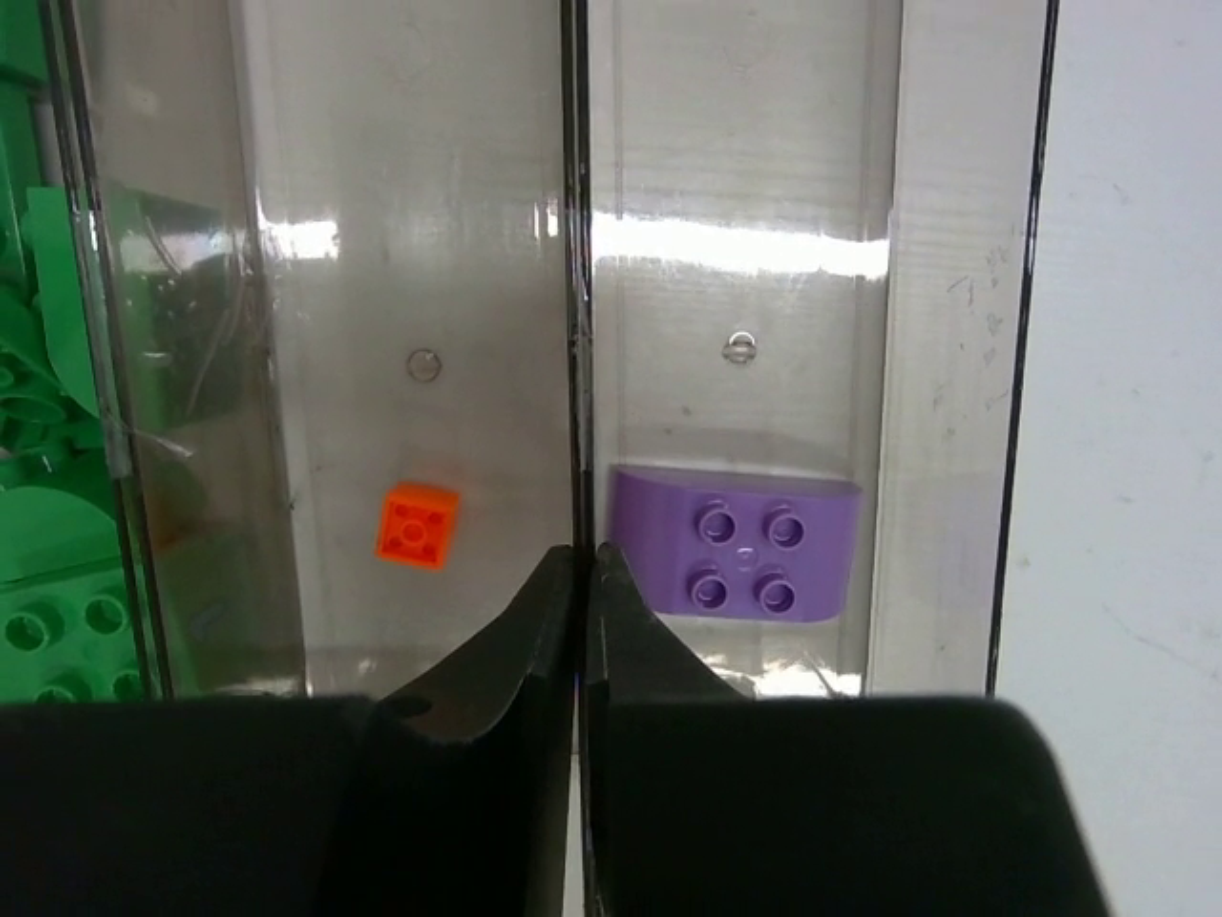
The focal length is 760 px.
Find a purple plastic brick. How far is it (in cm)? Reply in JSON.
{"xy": [718, 545], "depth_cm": 17.1}
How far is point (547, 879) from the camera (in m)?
0.075
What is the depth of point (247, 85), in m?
0.169
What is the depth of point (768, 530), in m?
0.170
